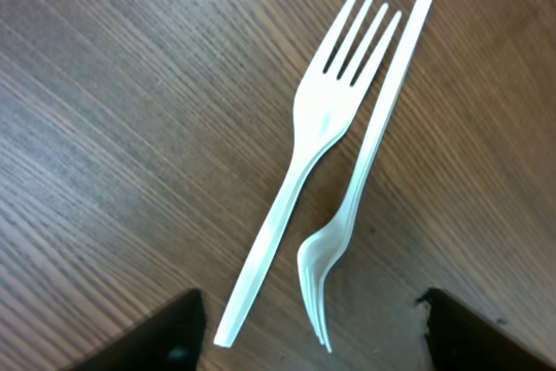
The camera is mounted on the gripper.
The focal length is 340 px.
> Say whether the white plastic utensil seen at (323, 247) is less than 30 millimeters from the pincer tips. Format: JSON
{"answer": false}
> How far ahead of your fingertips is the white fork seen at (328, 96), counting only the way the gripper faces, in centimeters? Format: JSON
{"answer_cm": 7.5}
